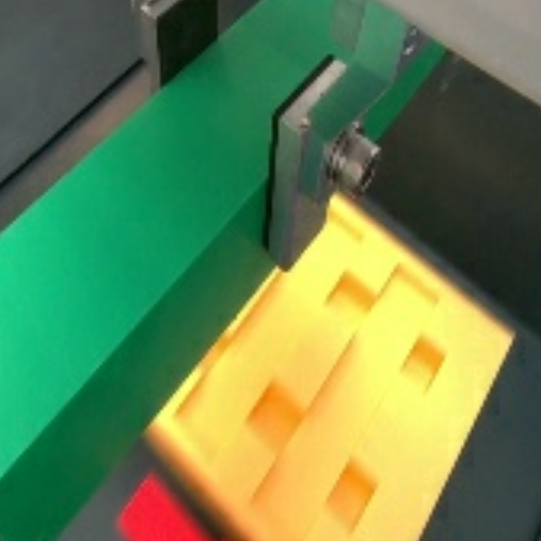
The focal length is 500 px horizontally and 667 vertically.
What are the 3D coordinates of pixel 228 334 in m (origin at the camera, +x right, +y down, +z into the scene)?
(-0.034, 0.039, 0.404)

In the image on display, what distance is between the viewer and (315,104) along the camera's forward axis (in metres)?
0.121

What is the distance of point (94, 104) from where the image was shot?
57.0cm

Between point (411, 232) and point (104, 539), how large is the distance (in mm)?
362

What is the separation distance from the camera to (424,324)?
0.428 meters

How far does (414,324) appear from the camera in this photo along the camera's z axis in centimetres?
43.2

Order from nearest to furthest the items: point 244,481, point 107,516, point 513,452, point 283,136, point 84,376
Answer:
1. point 84,376
2. point 283,136
3. point 244,481
4. point 107,516
5. point 513,452

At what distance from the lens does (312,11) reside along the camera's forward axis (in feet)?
0.539

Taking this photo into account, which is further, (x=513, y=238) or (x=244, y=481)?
(x=513, y=238)

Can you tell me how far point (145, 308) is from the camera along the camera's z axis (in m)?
0.110

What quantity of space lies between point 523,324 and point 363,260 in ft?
0.550

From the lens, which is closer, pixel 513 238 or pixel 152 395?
pixel 152 395

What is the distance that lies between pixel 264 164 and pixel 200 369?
10.63 inches

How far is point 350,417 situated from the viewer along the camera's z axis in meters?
0.391

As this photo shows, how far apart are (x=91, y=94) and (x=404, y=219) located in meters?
0.363

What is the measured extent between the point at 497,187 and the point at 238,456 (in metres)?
0.269

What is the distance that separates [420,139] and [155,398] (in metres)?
0.383

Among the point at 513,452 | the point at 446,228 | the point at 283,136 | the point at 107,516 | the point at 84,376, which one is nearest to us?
the point at 84,376

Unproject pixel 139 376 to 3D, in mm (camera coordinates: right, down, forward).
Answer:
(-32, 20, 119)

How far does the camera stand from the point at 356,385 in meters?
0.403

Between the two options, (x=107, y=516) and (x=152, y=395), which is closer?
(x=152, y=395)

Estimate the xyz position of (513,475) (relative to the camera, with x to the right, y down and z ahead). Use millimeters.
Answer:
(198, 127, 431)

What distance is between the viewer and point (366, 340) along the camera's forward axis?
0.421 metres
